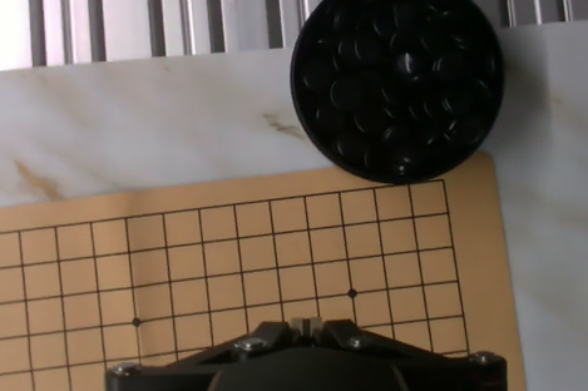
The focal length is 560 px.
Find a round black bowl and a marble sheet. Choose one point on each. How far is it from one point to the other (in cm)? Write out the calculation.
Round black bowl: at (398, 59), depth ≈ 35.2 cm
Marble sheet: at (80, 130), depth ≈ 38.0 cm
Offset in the image plane ≈ 21.2 cm
Depth offset = 38.0 − 35.2 = 2.8 cm
Distance = √(offset in the image plane² + depth offset²) = √(21.2² + 2.8²) = 21.4 cm
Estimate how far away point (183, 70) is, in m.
0.384
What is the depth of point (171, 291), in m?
0.374
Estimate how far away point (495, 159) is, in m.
0.387
